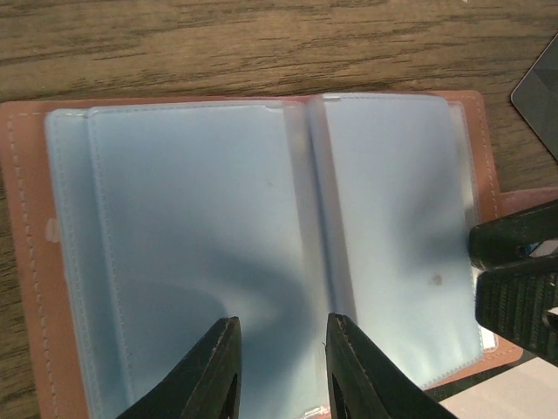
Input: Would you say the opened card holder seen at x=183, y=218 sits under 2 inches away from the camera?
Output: No.
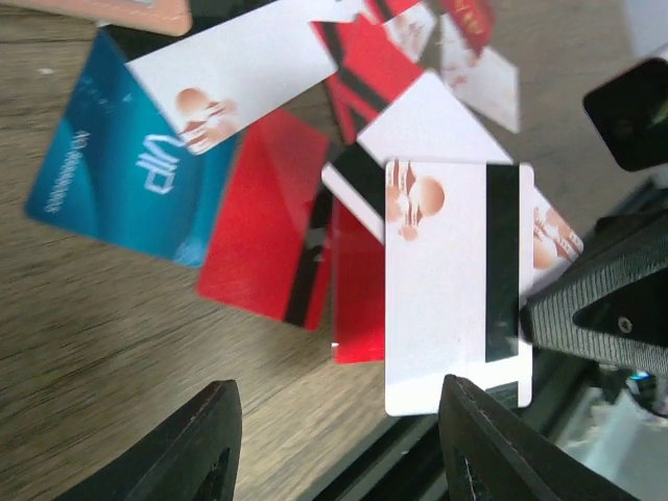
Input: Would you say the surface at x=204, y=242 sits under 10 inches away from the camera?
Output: Yes.
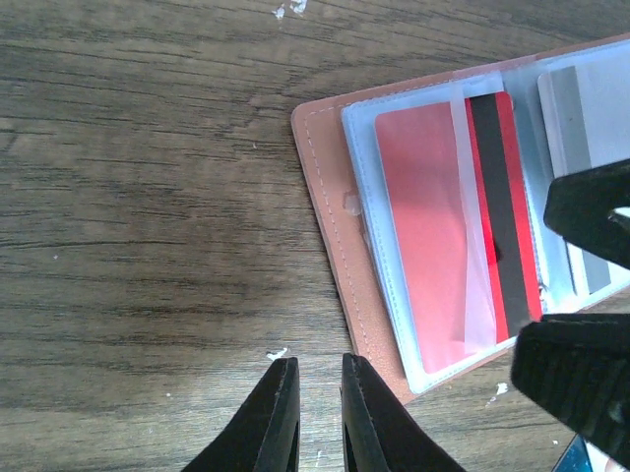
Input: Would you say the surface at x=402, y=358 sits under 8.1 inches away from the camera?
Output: Yes.
